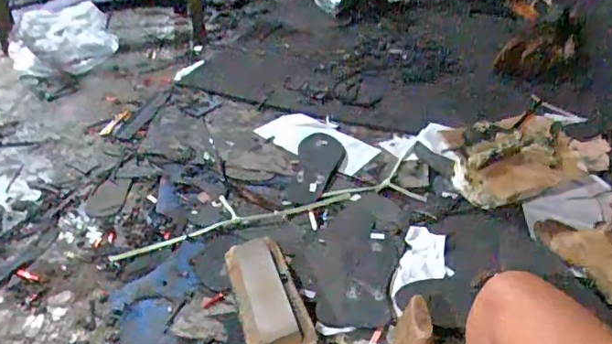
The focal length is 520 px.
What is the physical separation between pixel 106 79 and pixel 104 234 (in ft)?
2.247

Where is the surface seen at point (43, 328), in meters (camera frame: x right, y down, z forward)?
(-0.386, 0.231, 0.774)

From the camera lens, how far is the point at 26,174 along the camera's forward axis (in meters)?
1.085

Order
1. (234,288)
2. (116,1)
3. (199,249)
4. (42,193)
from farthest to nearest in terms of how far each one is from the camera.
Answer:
1. (116,1)
2. (42,193)
3. (199,249)
4. (234,288)

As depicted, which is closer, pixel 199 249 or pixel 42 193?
pixel 199 249

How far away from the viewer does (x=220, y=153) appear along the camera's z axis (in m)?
1.144

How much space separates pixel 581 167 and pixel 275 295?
0.725 meters

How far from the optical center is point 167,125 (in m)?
1.236

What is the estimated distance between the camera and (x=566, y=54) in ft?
2.999

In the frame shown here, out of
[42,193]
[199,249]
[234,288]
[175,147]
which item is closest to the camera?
[234,288]

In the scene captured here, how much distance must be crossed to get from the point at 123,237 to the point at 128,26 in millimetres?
1182

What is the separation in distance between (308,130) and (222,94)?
28.3cm

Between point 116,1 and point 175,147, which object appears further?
point 116,1

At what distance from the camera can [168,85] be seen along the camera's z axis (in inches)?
55.89

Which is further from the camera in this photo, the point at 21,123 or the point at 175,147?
the point at 21,123

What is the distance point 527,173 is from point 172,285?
0.684 metres

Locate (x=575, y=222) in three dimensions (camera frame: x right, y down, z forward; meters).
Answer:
(0.524, 0.099, 1.005)

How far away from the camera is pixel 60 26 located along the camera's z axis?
1.721 metres

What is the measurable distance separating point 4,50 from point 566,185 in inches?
61.72

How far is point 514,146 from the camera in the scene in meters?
0.994

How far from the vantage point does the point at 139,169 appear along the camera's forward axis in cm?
107.6

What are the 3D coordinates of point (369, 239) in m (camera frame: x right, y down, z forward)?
(0.110, 0.117, 0.908)

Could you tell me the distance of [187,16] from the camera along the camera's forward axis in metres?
1.892
